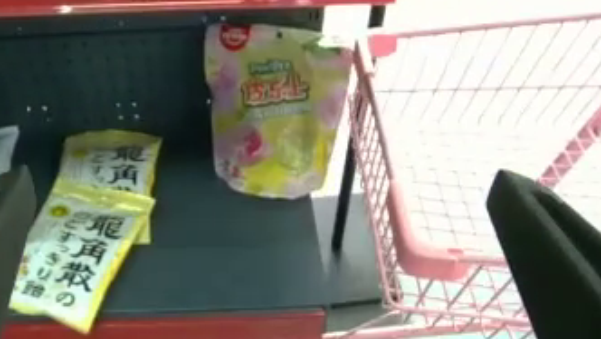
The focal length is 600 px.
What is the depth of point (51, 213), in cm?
72.7
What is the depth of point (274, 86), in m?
0.699
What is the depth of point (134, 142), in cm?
81.6
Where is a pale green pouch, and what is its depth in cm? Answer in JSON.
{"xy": [270, 109], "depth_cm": 70.9}
